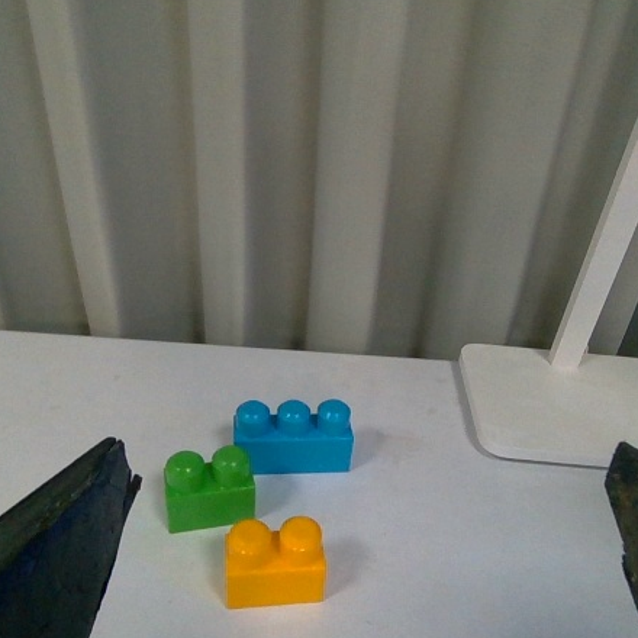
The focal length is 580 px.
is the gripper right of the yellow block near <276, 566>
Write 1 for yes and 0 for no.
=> 1
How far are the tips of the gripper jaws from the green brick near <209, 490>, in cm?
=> My estimate: 33.3 centimeters.
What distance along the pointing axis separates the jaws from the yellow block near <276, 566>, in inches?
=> 6.7 inches or so.
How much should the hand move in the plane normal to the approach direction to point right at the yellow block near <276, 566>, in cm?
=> Move 3.0 centimeters left and 23.4 centimeters down.
